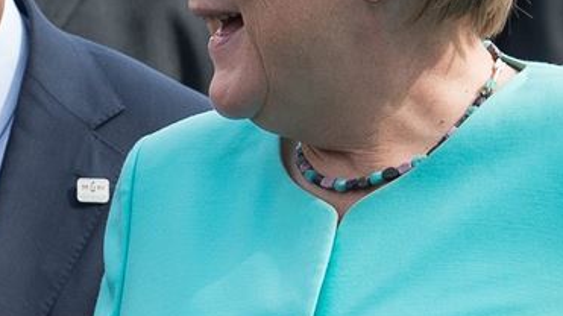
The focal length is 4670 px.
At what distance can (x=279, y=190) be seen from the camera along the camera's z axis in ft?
18.7

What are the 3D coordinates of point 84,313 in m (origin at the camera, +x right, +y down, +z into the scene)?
(-0.27, 0.22, 6.46)

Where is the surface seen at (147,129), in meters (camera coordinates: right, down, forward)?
(-0.20, -0.04, 6.84)

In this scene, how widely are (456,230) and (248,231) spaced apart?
370 mm

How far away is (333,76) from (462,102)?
0.18 m

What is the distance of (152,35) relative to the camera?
800 cm

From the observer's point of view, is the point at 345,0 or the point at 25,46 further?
the point at 25,46

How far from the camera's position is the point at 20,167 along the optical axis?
21.5 feet

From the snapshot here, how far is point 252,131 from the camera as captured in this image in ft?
19.5

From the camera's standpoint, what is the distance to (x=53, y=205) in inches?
258

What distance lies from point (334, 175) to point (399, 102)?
5.6 inches

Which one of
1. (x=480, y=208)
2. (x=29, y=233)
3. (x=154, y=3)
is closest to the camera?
(x=480, y=208)

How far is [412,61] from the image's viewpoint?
5610 mm

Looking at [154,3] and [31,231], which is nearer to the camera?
[31,231]

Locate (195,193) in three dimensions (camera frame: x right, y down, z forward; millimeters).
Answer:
(-108, 44, 5817)

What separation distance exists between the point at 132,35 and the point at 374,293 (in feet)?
8.77

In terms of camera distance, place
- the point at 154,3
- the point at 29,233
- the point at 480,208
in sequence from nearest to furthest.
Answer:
the point at 480,208 → the point at 29,233 → the point at 154,3

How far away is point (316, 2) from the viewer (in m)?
5.53

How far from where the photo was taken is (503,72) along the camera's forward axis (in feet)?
18.9

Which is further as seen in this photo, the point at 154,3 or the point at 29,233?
the point at 154,3

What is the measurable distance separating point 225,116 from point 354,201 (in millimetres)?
186

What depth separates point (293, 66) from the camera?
5.53 meters

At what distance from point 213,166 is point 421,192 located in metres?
0.44
